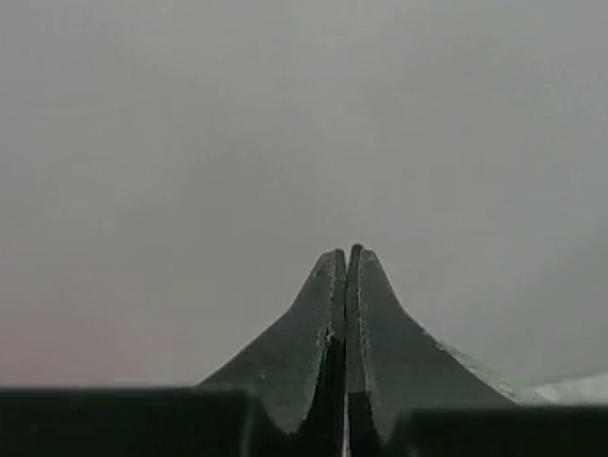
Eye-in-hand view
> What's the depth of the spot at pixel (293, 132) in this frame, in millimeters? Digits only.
431
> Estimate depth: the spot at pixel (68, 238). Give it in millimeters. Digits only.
454
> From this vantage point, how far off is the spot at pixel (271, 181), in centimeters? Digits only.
45.5
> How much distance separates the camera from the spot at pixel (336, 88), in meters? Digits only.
0.413
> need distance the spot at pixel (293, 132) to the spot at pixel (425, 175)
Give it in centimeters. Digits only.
10.7
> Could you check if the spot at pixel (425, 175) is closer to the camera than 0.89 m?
Yes.
